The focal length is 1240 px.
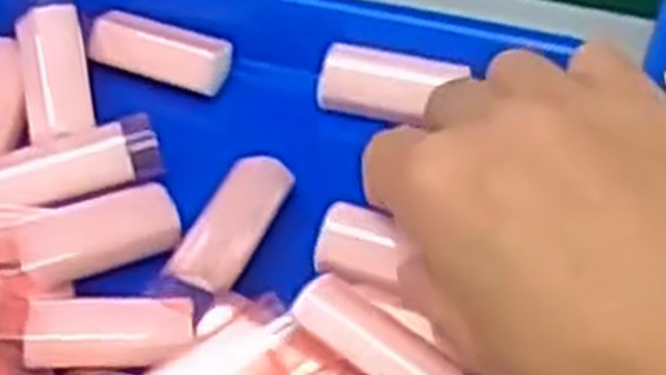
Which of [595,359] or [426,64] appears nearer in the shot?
[595,359]

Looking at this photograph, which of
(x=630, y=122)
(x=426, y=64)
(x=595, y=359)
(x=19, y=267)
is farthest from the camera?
(x=426, y=64)

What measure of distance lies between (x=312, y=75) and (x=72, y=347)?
0.13 m

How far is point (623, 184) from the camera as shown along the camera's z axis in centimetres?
28.6

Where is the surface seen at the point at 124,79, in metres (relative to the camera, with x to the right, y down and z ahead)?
(-0.074, -0.039, 0.439)

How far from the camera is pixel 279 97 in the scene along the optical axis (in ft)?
1.45

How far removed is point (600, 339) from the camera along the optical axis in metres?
0.27

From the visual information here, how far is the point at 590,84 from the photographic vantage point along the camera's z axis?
0.33m

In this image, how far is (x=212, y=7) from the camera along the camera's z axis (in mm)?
443

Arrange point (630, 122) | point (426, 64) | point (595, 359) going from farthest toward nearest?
point (426, 64), point (630, 122), point (595, 359)

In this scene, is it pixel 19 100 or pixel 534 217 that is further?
pixel 19 100

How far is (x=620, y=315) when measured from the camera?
264 mm

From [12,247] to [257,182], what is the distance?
0.08m

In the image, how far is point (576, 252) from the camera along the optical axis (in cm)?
27.3

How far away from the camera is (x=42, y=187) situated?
40.9 centimetres

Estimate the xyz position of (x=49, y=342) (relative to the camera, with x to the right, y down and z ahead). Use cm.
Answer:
(-8.2, 4.5, 35.7)

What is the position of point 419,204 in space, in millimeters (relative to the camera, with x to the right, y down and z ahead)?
(21, 4, 300)

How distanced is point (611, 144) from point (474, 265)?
4.3 cm

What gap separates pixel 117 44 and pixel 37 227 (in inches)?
3.50

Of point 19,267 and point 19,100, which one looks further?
point 19,100

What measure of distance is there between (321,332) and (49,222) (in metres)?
0.10

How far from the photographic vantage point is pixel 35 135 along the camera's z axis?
1.389ft
